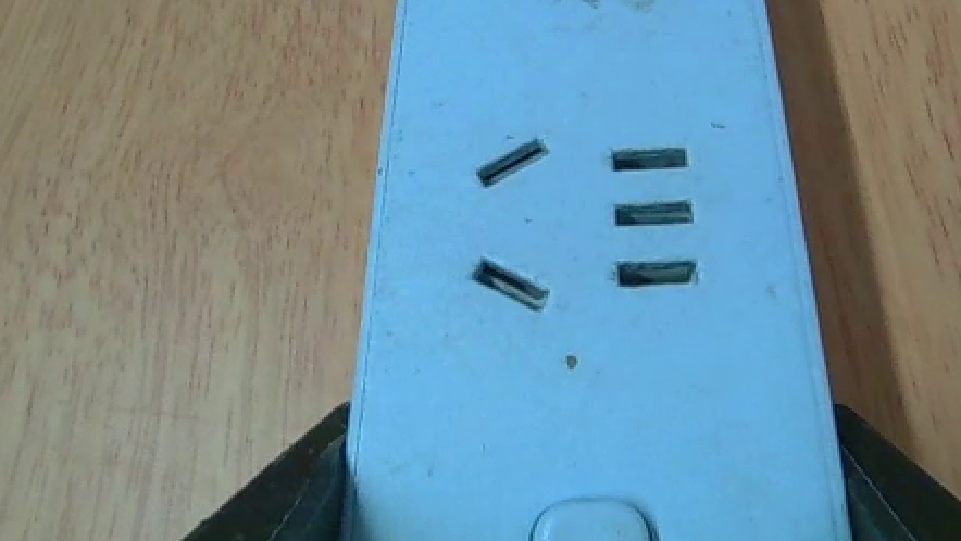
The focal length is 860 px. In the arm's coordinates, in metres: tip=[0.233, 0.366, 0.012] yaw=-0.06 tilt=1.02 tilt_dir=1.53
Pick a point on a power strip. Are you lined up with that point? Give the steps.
Power strip: pixel (594, 135)
Going straight down, the gripper lands at: (592, 453)
Gap right in the image ≈ 0.000 m
Gap up in the image ≈ 0.027 m
Image right, in the arm's axes = (cos(yaw), sin(yaw)) = (cos(-0.06), sin(-0.06)) = (0.998, -0.060)
Image up, in the arm's axes = (-sin(yaw), cos(yaw)) = (0.060, 0.998)
Move = gap right × image right + gap up × image up = 0.000 × (0.998, -0.060) + 0.027 × (0.060, 0.998) = (0.002, 0.027) m
Goal = tip + move = (0.233, 0.366) + (0.002, 0.027) = (0.235, 0.393) m
Length of the move = √(0.002² + 0.027²) = 0.027 m
Lined up (within 0.02 m)? 0.027 ≥ 0.02, so no
